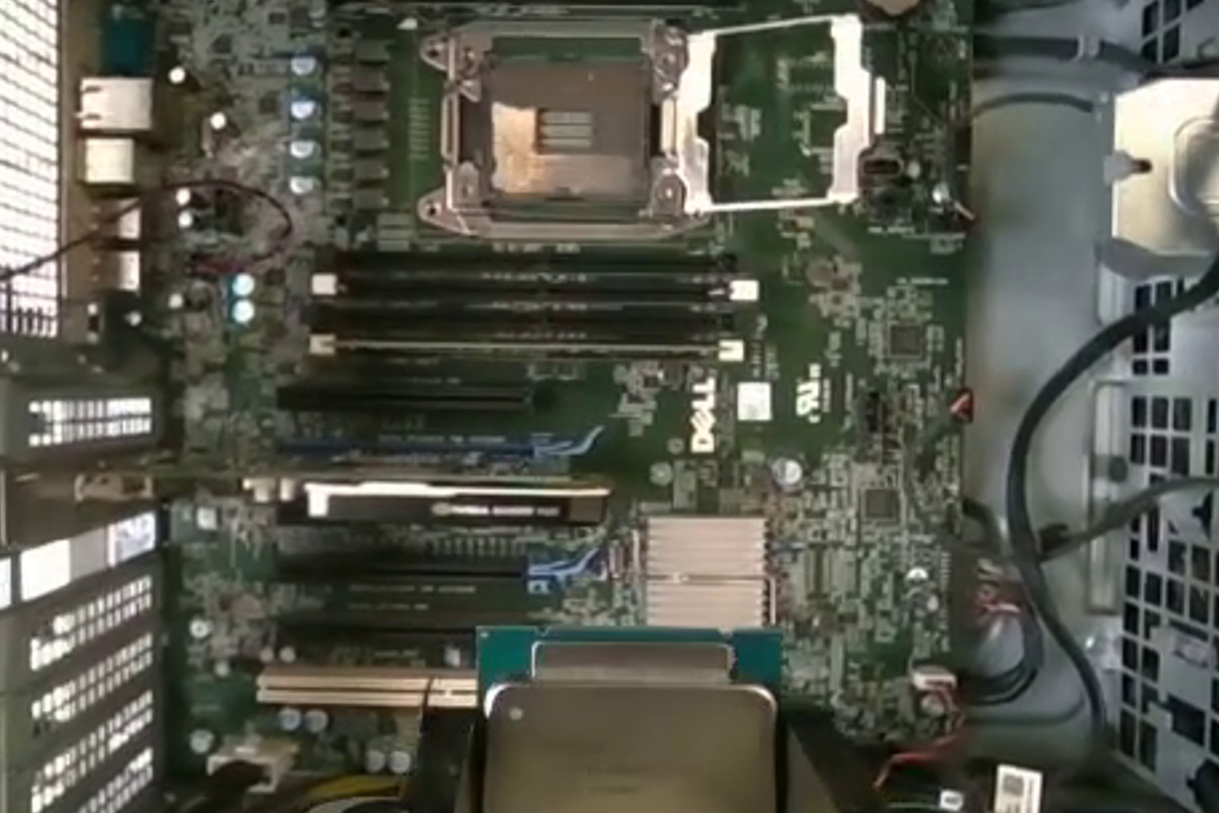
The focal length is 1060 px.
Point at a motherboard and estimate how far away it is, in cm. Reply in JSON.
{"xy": [554, 319], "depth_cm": 37.2}
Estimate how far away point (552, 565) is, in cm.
36.9
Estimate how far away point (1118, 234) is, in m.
0.292
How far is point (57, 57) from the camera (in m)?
0.337
